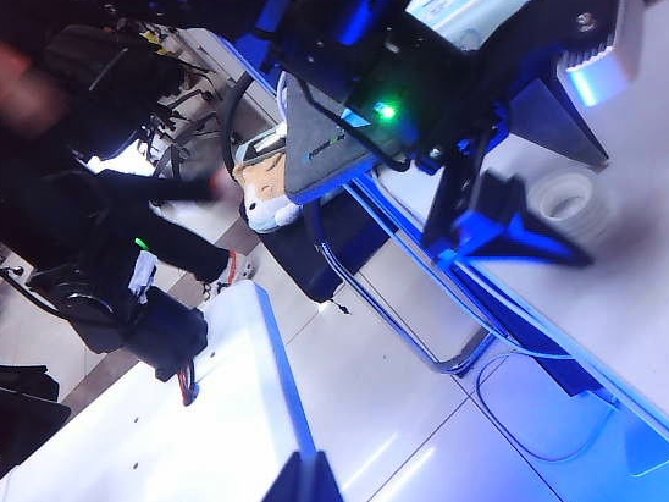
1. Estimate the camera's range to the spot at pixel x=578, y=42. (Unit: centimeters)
~21.8 centimeters
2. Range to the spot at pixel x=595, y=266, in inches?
~11.9 inches
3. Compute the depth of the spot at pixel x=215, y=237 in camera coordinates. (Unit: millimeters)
~2447 millimeters
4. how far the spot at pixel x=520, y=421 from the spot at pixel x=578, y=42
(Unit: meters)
~0.994 meters
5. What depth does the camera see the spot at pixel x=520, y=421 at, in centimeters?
~107.9 centimeters
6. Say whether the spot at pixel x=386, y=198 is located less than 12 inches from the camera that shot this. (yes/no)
no
